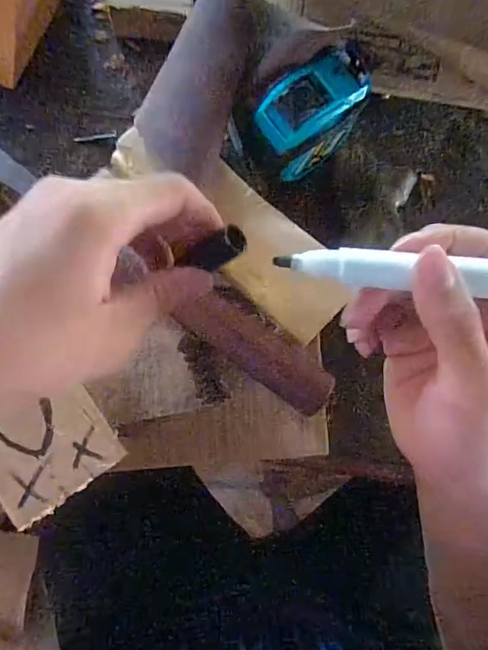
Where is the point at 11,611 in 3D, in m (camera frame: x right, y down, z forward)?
(-0.449, 0.553, 0.906)

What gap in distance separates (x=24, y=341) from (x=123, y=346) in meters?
0.037

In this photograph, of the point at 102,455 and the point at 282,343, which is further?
the point at 282,343

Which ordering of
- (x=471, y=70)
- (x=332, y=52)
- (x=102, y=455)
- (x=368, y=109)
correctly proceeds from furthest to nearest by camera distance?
(x=368, y=109) → (x=471, y=70) → (x=332, y=52) → (x=102, y=455)

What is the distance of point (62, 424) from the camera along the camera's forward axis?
24.4 cm

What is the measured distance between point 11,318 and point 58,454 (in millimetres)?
109

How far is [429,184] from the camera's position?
0.357 meters

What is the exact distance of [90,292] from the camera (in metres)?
0.169

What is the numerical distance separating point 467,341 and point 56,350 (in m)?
0.154

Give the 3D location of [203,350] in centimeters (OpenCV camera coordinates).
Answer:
(-2.5, 1.6, 28.9)

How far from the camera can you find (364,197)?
334mm

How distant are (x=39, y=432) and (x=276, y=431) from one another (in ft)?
0.486

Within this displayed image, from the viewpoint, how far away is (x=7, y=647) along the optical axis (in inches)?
35.04

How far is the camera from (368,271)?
0.190m

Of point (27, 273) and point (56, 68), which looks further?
point (56, 68)

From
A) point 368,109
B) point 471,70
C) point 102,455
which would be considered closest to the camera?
point 102,455

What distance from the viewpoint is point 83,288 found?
0.547ft

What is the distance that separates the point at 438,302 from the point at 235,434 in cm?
17.6

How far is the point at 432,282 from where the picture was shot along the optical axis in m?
0.182

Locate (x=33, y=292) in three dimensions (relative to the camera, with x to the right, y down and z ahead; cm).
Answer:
(-7.2, -1.1, 16.0)

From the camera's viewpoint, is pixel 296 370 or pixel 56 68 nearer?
pixel 296 370

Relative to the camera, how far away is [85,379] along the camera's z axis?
0.584 feet

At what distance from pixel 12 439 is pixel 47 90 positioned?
25.6cm
